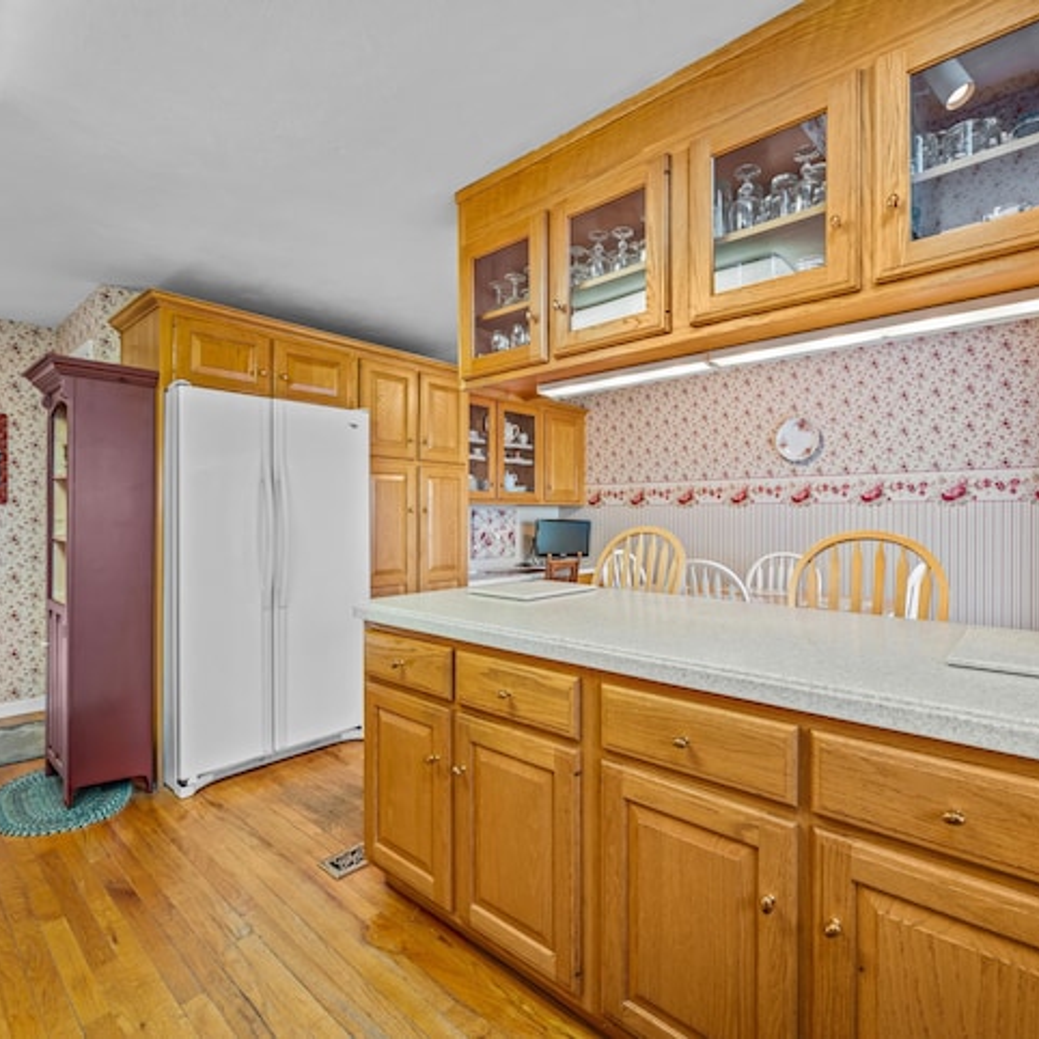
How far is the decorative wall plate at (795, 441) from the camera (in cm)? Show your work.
Opposite edges: (774, 441), (823, 441)
Actual size ≈ 30.8 cm
Apparent size = 823 − 774 = 49 px
Focal length ≈ 640 px
Distance = focal length × actual size / apparent size = 640 × 30.8 / 49 = 402.3 cm
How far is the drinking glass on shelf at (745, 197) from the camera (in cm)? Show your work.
Opposite edges: (748, 162), (746, 229)
Actual size ≈ 17.2 cm
Apparent size = √((748 − 746)² + (229 − 162)²) = 67 px
Distance = focal length × actual size / apparent size = 640 × 17.2 / 67 = 164.3 cm
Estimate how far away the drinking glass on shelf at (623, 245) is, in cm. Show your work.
Opposite edges: (623, 224), (623, 270)
Actual size ≈ 13.8 cm
Apparent size = 270 − 224 = 46 px
Distance = focal length × actual size / apparent size = 640 × 13.8 / 46 = 192.0 cm
